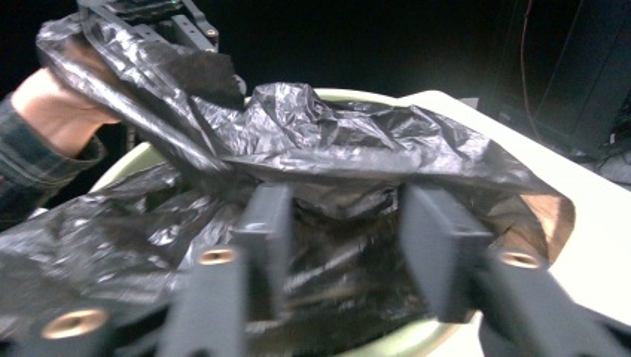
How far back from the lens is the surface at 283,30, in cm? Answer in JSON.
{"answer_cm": 116.1}
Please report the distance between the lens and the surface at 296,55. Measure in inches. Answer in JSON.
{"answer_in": 48.5}
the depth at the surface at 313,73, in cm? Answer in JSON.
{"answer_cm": 129.5}
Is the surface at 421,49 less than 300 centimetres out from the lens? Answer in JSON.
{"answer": true}
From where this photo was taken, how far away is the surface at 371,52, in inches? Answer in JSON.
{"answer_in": 52.0}
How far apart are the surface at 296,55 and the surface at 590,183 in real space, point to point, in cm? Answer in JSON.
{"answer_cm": 103.1}
